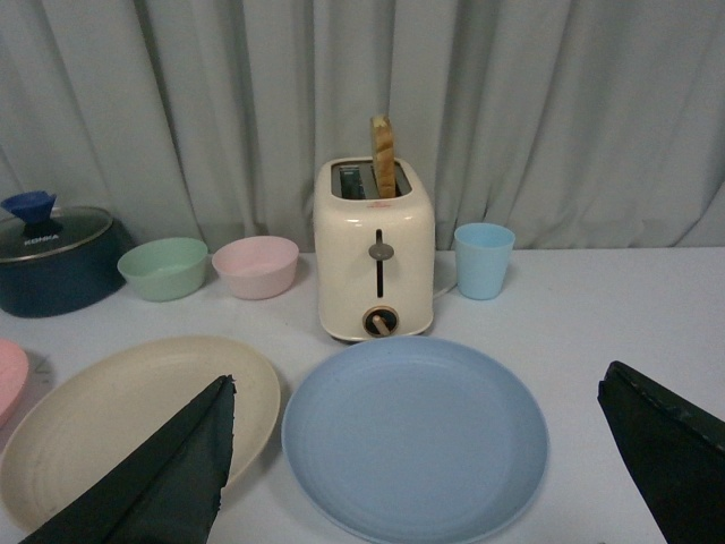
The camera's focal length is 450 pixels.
Question: Estimate how far from the lens the surface at 185,512 is. In m, please. No need to be exact.
Answer: 0.08 meters

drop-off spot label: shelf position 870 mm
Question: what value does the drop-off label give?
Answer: the drop-off label says 870 mm.

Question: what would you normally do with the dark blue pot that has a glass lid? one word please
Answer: cooking

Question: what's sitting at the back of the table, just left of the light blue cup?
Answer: a cream toaster

Question: Please report the distance between the lens and the surface at 472,405. In m, please. No need to be exact.
Answer: 0.43 meters

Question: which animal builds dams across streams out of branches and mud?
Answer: a beaver

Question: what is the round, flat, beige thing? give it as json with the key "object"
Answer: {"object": "plate"}

Question: Find the distance between the light blue plate at 414,436 and the camera. In m, please. No need to be exact.
Answer: 0.40 meters

Question: Can you estimate how far the light blue plate at 414,436 is from the surface at 185,512? In m, please. No need to be exact.
Answer: 0.35 meters

